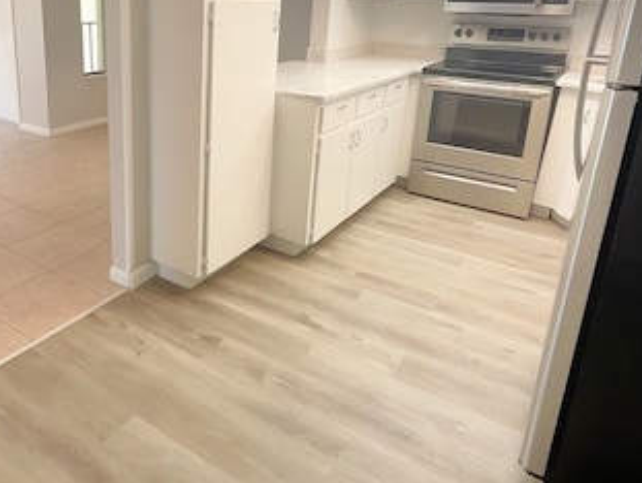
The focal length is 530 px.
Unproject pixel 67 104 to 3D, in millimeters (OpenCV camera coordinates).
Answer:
(-2579, -1374, 4835)

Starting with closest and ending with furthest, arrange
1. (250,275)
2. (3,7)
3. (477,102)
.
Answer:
1. (250,275)
2. (477,102)
3. (3,7)

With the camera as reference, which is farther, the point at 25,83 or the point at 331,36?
the point at 25,83

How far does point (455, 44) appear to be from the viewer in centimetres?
419

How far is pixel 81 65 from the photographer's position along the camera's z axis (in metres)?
4.85

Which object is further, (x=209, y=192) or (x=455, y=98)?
(x=455, y=98)

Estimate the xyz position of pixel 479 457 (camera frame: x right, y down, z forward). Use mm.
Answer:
(464, 665, 2074)

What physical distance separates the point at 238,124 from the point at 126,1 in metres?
0.78

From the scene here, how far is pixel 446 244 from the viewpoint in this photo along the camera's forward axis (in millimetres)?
3484

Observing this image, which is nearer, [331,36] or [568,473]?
[568,473]

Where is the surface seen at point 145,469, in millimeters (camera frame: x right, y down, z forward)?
(-571, 703, 1743)

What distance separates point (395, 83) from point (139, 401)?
258 cm

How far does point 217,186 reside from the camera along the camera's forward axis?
2480 millimetres

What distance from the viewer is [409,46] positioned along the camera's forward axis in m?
4.45

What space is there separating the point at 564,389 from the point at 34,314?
6.65 feet

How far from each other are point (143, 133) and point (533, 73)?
269cm

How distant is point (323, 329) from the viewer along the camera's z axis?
2545 mm

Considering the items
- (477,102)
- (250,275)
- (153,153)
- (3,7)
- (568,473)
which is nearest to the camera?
(568,473)

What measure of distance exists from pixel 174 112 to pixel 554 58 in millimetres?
2880

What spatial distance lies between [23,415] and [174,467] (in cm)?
57

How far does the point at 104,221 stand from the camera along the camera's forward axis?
10.6ft

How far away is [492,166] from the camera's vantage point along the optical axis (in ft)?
12.7

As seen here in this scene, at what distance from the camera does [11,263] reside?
104 inches
